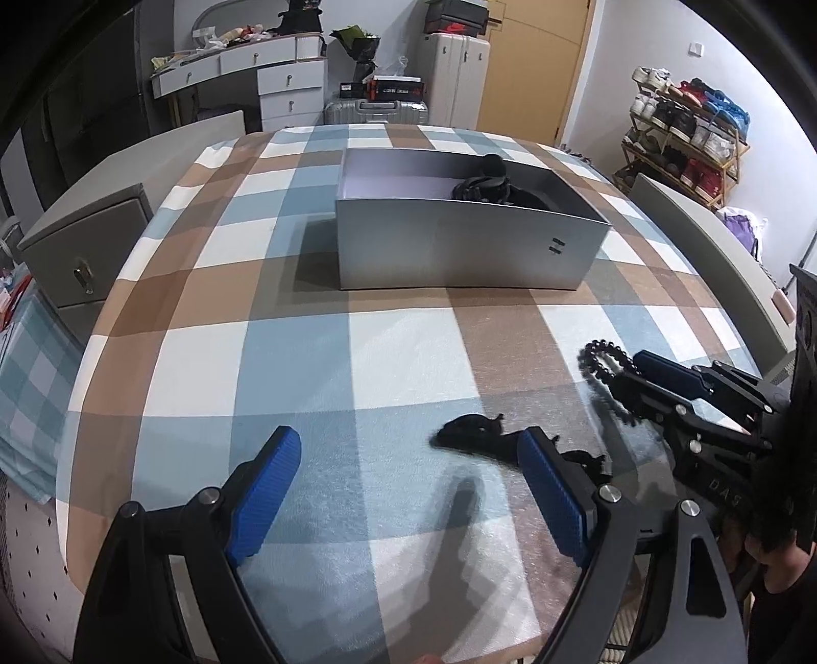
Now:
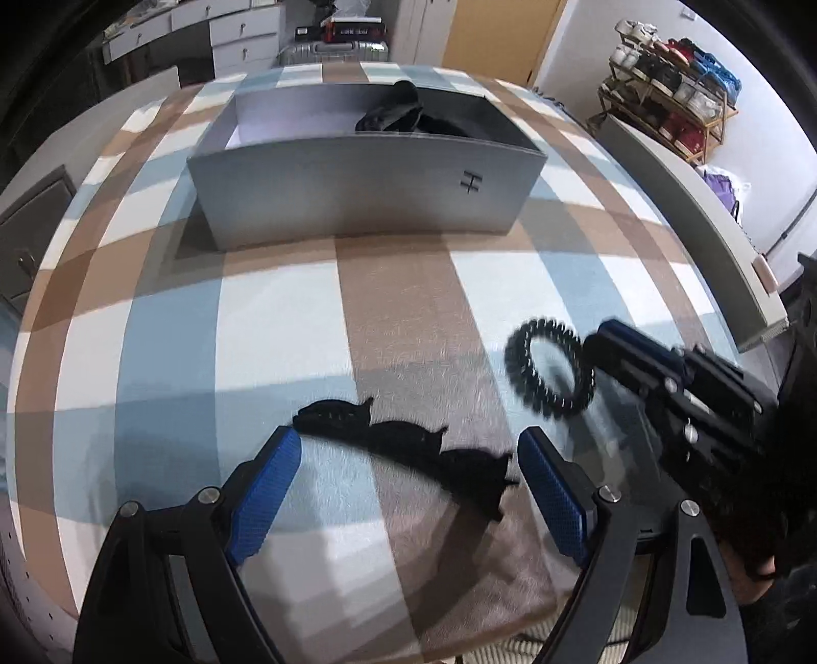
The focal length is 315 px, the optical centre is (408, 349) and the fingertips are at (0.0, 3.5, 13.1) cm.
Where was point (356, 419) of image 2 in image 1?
[489, 432]
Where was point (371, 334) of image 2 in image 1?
[490, 368]
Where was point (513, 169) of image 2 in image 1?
[587, 237]
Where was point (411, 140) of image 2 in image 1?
[515, 210]
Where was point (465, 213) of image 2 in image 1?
[549, 273]
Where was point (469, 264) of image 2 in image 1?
[553, 315]
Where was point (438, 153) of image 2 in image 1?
[534, 223]
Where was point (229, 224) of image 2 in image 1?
[358, 266]
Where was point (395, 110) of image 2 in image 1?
[489, 181]
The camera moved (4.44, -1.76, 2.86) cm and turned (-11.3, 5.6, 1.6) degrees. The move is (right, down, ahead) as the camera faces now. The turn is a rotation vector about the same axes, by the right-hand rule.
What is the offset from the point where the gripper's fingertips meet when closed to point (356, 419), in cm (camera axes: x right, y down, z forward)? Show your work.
Same point in image 1: (489, 432)
Lens distortion: small
With the camera's turn undone = (489, 432) rotated by (11.3, -5.6, -1.6) degrees = (456, 365)
Disparity in x = 456 - 356 = 100 px
Pixels from centre = 456 - 408 = 48 px
Depth = (focal length * move right - pixels from centre * move ahead) / disparity = (315 * 4.44 - 48 * 2.86) / 100 = (1398.6 - 137.28) / 100 = 1261.32 / 100 = 12.6 cm
Right of the camera = (x - centre x) * depth / focal length = (356 - 408) * 12.6 / 315 = -2.1 cm
Down from the camera = (y - centre y) * depth / focal length = (419 - 349) * 12.6 / 315 = 2.8 cm
Offset = (right, down, depth) - fingertips = (-2.1, 2.8, 12.6) - (0.0, 3.5, 13.1) = (-2.1, -0.7, -0.5) cm
If I closed now, would that point be between the fingertips? maybe
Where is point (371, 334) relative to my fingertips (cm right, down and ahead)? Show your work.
Same point in image 1: (490, 368)
Lens distortion: small
With the camera's turn undone = (490, 368) rotated by (11.3, -5.6, -1.6) degrees = (458, 304)
Disparity in x = 458 - 371 = 87 px
Pixels from centre = 458 - 408 = 50 px
Depth = (focal length * move right - pixels from centre * move ahead) / disparity = (315 * 4.44 - 50 * 2.86) / 87 = (1398.6 - 143) / 87 = 1255.6 / 87 = 14.4 cm
Right of the camera = (x - centre x) * depth / focal length = (371 - 408) * 14.4 / 315 = -1.7 cm
Down from the camera = (y - centre y) * depth / focal length = (334 - 349) * 14.4 / 315 = -0.7 cm
Offset = (right, down, depth) - fingertips = (-1.7, -0.7, 14.4) - (0.0, 3.5, 13.1) = (-1.7, -4.2, 1.3) cm
If I closed now, would that point be between the fingertips? no
